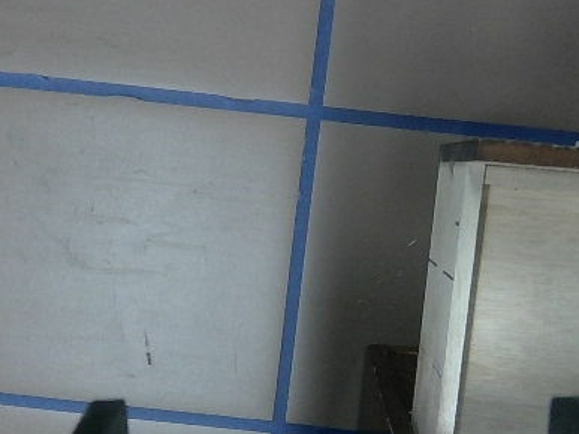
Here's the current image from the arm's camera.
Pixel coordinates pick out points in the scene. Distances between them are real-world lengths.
The spot at x=328, y=9 and the spot at x=180, y=41 sit about 0.103 metres from each other.
The spot at x=328, y=9 is at a depth of 0.479 metres.
The spot at x=446, y=362 is at a depth of 0.369 metres.
distance from the spot at x=53, y=198 to the spot at x=446, y=362 is roughly 0.299 metres
Between the spot at x=454, y=298 and the spot at x=391, y=181, the distance is 0.152 metres.
The spot at x=180, y=41 lies at roughly 0.484 metres from the camera.
Along the camera's viewing axis, the spot at x=454, y=298 is 0.361 metres out.
